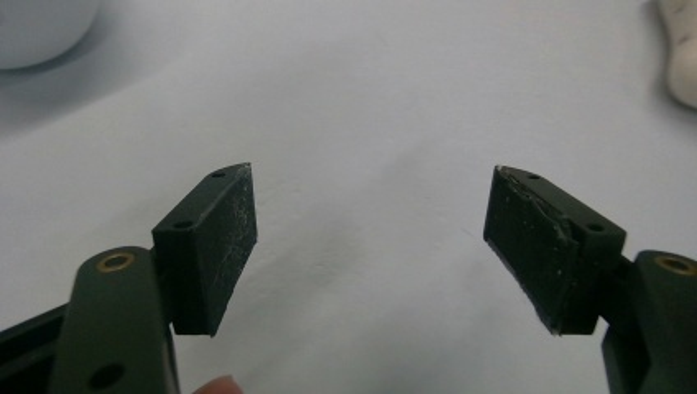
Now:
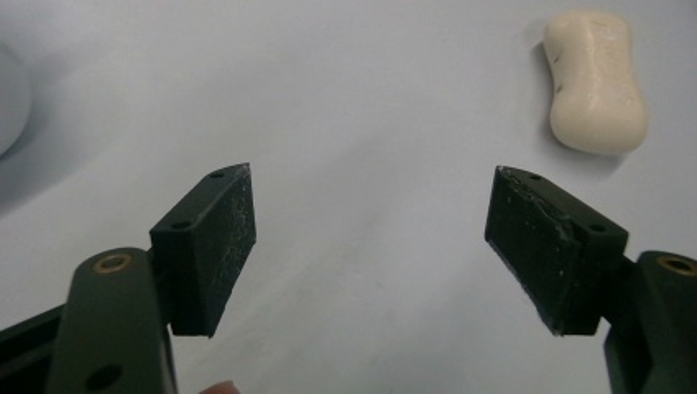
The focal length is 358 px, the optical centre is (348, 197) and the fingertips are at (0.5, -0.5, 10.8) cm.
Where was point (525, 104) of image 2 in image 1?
[634, 60]
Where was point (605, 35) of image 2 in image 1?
out of view
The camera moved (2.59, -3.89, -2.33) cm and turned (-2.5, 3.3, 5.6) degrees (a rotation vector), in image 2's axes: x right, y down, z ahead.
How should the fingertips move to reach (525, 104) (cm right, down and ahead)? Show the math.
Match in image 1: (634, 60)
Lens distortion: small
With the camera's turn undone = (634, 60) rotated by (2.5, -3.3, -5.6) degrees = (592, 22)
Parallax in y = 22 − 104 = -82 px
Pixels from centre = 22 − 197 = -175 px
Depth = (focal length × move down − pixels from centre × move ahead) ÷ parallax = (358 × (-3.89) − (-175) × (-2.33)) ÷ (-82) = (-1392.62 − 407.75) ÷ (-82) = -1800.37 ÷ (-82) = 22.0 cm
Right of the camera = (x − centre x) × depth ÷ focal length = (525 − 348) × 22.0 ÷ 358 = 10.9 cm
Down from the camera = (y − centre y) × depth ÷ focal length = (104 − 197) × 22.0 ÷ 358 = -5.7 cm
From the fingertips = (right, down, depth) − fingertips = (10.9, -5.7, 22.0) − (0.5, -0.5, 10.8) = (10.4, -5.2, 11.2) cm
Would closing now pinch that exact spot? no
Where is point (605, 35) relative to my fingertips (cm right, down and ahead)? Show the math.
Match in image 1: out of view, so can't triangulate
Depth ≈ 20.3 cm
Right of the camera ≈ 14.7 cm
Down from the camera ≈ -9.3 cm
From the fingertips = (right, down, depth) − fingertips = (14.7, -9.3, 20.3) − (0.5, -0.5, 10.8) = (14.2, -8.8, 9.5) cm
Would closing now pinch that exact spot? no
